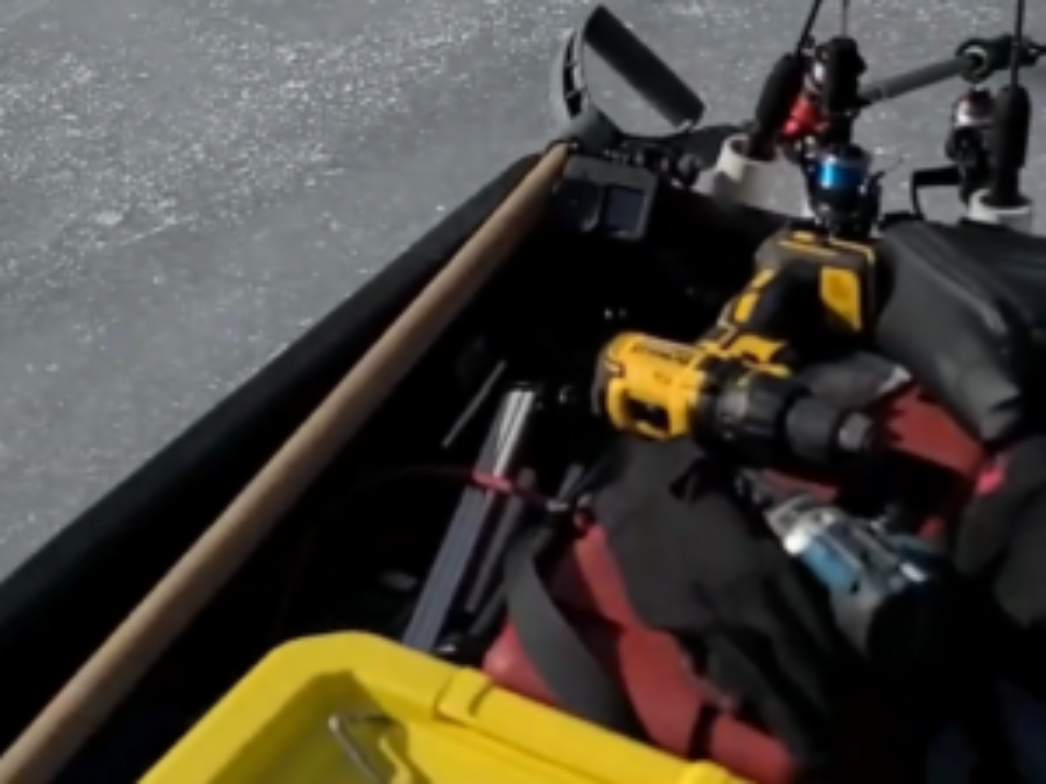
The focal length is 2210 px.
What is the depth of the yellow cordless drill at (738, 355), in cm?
151.7
